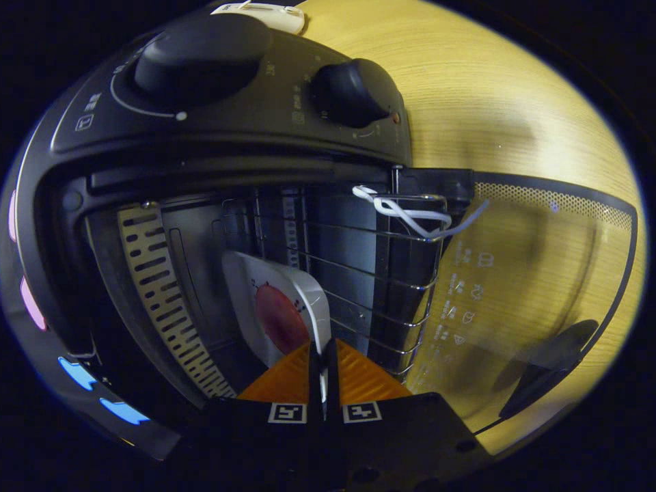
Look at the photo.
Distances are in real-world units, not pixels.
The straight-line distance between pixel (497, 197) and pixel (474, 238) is 0.034 metres.
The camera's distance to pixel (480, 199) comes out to 0.107 metres.
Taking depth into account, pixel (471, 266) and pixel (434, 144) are 0.093 metres apart.
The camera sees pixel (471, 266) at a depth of 0.118 metres.
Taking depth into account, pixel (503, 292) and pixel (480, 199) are 0.070 metres apart.
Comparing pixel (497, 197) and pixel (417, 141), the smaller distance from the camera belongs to pixel (497, 197).
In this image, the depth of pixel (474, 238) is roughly 0.114 metres.
